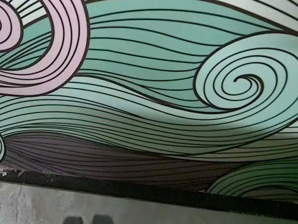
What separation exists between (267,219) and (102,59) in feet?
1.038

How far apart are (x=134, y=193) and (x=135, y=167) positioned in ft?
0.115

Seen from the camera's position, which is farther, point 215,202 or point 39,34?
point 215,202

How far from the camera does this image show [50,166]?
1.377 ft

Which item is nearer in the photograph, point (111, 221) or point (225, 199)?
point (111, 221)

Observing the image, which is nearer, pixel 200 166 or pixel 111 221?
pixel 111 221

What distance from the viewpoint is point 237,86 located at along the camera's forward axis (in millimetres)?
341

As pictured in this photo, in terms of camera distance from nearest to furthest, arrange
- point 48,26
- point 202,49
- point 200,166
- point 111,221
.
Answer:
point 111,221 < point 48,26 < point 202,49 < point 200,166

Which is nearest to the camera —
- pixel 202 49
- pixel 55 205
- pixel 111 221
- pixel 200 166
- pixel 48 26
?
pixel 111 221

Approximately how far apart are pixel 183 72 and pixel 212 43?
43 mm

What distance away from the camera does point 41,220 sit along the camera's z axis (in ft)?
1.243

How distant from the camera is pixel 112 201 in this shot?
0.416 metres

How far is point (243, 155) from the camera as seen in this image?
422mm

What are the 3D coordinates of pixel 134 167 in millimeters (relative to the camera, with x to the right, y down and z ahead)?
(-27, 77, 432)

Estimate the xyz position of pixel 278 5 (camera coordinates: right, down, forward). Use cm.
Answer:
(11.8, -9.5, 27.7)

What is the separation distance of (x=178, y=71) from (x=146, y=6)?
0.086 m

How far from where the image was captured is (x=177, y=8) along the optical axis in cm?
26.9

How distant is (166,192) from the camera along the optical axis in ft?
1.461

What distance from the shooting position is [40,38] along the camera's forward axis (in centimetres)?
27.7

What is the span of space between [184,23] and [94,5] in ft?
0.302

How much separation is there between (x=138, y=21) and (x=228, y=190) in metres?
0.303

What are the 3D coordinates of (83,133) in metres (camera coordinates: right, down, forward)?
(-0.093, 0.028, 0.379)

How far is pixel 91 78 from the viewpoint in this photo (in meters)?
0.319
